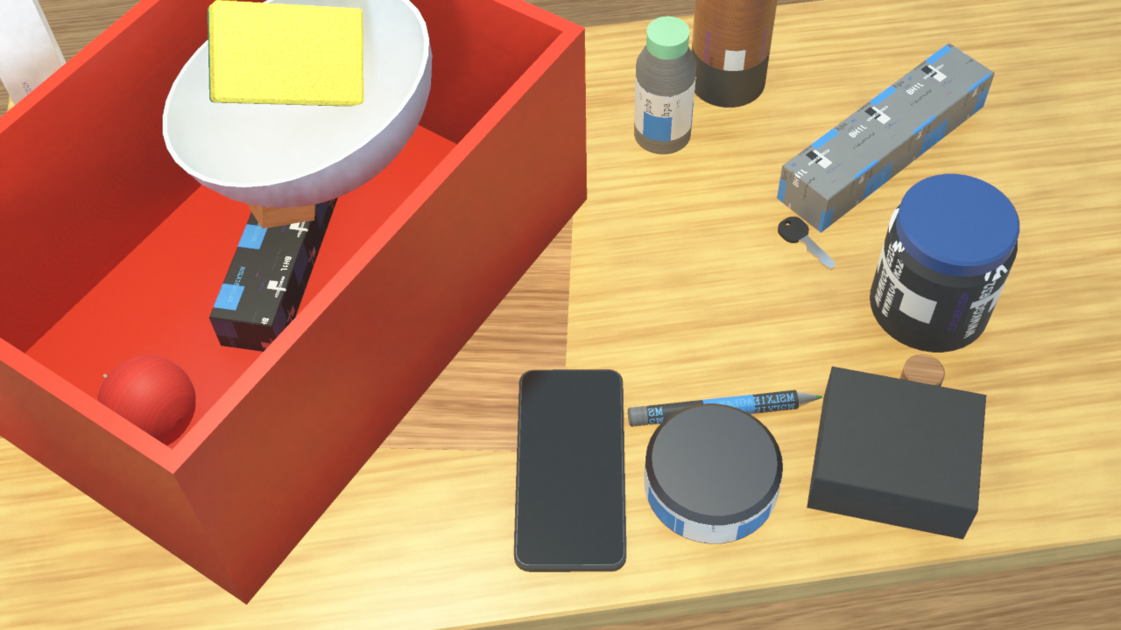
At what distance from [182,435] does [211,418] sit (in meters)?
0.201

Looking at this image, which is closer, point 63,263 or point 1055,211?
point 63,263

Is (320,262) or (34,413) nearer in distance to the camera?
(34,413)

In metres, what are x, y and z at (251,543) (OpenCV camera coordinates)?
(-0.181, 0.134, 0.779)

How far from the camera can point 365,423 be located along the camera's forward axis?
837 millimetres

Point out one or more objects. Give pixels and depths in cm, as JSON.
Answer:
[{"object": "phone", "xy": [570, 472], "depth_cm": 84.8}]

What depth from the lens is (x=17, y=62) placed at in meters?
0.969

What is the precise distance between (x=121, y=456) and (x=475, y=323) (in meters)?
0.278

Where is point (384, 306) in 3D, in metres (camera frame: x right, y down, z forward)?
(-0.104, -0.005, 0.786)

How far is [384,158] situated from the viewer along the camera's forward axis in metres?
0.816

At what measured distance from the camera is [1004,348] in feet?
2.962

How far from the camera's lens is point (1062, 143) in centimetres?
100.6

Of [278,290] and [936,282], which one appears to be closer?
[936,282]

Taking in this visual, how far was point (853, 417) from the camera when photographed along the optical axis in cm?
82.8

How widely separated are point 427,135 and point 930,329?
403 mm

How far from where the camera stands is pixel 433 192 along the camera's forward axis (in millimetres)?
772

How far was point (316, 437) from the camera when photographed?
2.586 feet

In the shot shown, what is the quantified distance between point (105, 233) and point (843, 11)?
606mm
